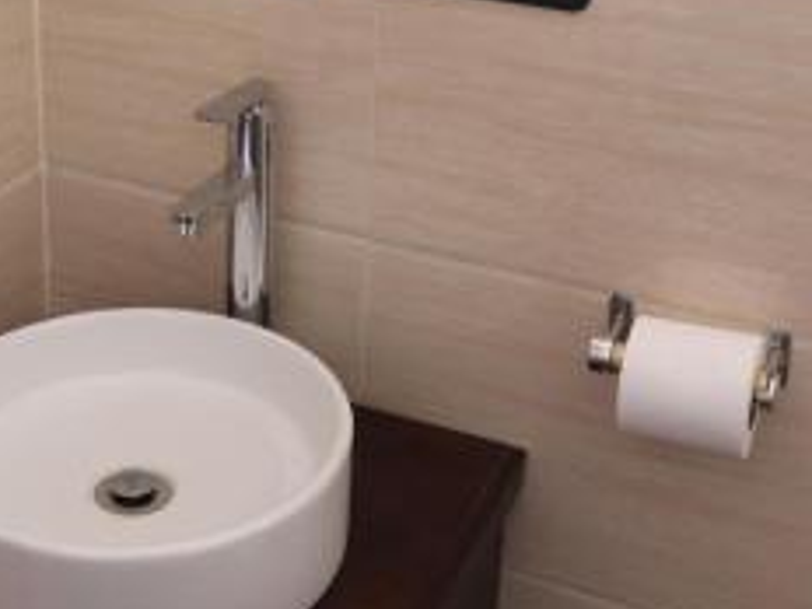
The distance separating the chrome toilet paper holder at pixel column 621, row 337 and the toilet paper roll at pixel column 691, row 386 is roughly 0.10 m.
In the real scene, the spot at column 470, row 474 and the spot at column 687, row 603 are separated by 0.20 m, point to point.
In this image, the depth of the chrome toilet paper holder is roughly 1.73 m.
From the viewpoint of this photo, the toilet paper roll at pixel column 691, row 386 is 1.64 m away.
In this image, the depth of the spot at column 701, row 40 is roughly 1.66 m.
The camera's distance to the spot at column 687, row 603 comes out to 1.78 m.
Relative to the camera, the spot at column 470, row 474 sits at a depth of 1.79 m.
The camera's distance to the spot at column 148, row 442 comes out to 1.76 m.
